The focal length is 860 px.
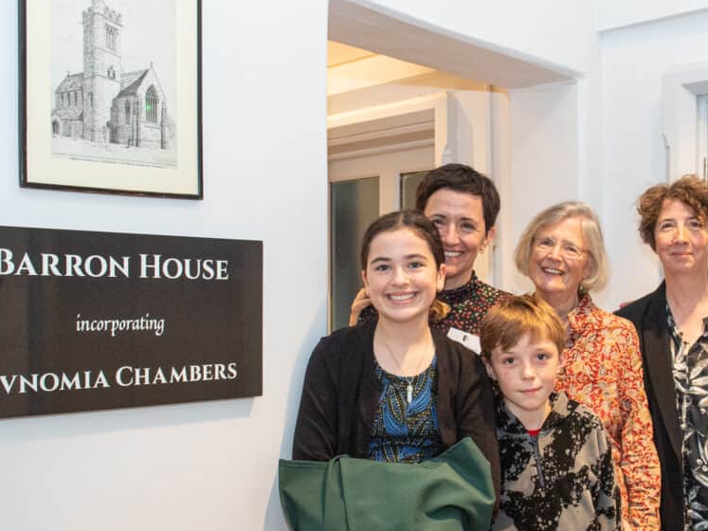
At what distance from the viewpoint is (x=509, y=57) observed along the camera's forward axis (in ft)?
7.46

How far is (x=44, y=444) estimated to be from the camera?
4.57ft

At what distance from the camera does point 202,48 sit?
62.8 inches

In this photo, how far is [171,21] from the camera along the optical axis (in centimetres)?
155

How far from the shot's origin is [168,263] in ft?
4.99

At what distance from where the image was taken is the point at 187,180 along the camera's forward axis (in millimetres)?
1565

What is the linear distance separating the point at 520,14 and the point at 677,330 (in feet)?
3.13

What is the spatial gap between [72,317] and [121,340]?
0.09 meters

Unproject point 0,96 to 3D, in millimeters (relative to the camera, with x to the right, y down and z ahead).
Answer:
(-526, -251, 1373)

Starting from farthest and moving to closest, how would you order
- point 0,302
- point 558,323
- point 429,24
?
point 429,24, point 558,323, point 0,302

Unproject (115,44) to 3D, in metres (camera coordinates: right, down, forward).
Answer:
(-0.39, -0.36, 1.48)

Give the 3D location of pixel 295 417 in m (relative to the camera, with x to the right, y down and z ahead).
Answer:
(-0.11, 0.30, 1.71)

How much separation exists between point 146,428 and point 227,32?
73 centimetres

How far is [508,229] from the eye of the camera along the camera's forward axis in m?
2.71

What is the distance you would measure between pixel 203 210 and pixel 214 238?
0.05m

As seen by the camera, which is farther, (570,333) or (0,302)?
(570,333)

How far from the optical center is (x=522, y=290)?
8.83 feet

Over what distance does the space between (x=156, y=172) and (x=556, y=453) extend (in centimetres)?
89

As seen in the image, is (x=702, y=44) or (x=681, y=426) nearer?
(x=681, y=426)

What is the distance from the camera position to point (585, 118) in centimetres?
253

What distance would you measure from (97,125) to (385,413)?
0.69 metres

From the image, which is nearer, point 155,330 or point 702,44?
point 155,330

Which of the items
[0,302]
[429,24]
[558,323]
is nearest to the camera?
[0,302]
